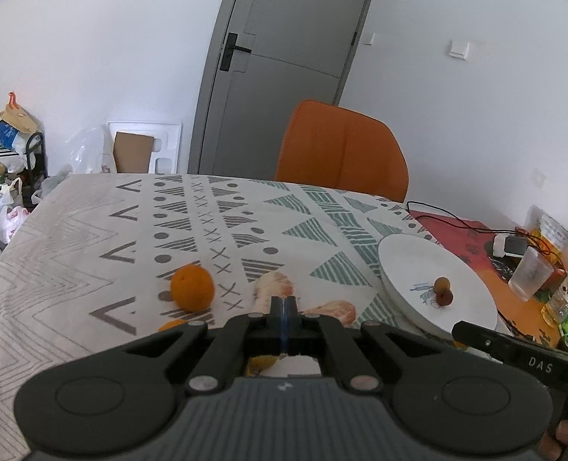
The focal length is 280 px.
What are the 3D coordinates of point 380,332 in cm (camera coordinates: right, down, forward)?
(3.3, 3.5, 8.6)

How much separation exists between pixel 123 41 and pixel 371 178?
1.491 metres

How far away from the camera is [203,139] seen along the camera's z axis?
62.01 inches

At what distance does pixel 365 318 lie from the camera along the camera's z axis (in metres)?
0.287

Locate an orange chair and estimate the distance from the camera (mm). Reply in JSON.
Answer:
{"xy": [343, 150], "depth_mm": 843}

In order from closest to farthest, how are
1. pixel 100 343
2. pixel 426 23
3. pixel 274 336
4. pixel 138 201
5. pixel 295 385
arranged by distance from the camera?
pixel 295 385 < pixel 274 336 < pixel 100 343 < pixel 138 201 < pixel 426 23

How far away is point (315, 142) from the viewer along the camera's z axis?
761 mm

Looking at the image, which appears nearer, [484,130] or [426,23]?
[484,130]

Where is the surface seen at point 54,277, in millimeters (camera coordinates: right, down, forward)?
(-237, 47, 206)

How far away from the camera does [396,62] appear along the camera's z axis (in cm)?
118.6

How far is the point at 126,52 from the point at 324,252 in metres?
1.576

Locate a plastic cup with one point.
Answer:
[529, 274]

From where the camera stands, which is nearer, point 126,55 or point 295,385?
point 295,385

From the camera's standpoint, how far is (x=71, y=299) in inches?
7.70

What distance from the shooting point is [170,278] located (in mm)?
260

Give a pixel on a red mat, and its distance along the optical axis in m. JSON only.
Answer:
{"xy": [457, 231], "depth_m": 0.630}

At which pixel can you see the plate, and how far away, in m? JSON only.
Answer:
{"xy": [409, 264], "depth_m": 0.380}

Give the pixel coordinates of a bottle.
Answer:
(566, 294)

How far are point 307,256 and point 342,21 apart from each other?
68.88 inches

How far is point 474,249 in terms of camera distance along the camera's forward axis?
570 millimetres

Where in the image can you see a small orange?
[172, 325]

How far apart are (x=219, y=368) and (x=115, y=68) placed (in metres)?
1.714

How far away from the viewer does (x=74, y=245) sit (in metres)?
0.252
